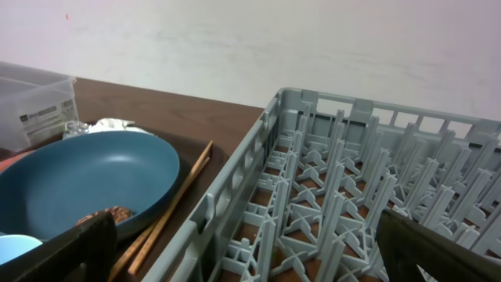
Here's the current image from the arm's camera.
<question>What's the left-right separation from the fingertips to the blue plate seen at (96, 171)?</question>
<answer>222 millimeters left, roughly.</answer>
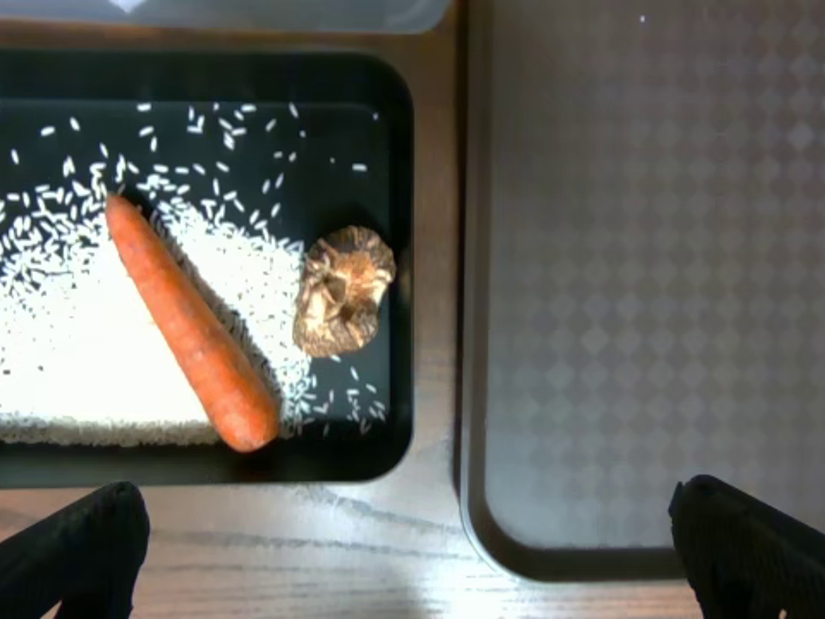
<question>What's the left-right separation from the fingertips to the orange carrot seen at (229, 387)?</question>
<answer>82 millimeters left, roughly.</answer>
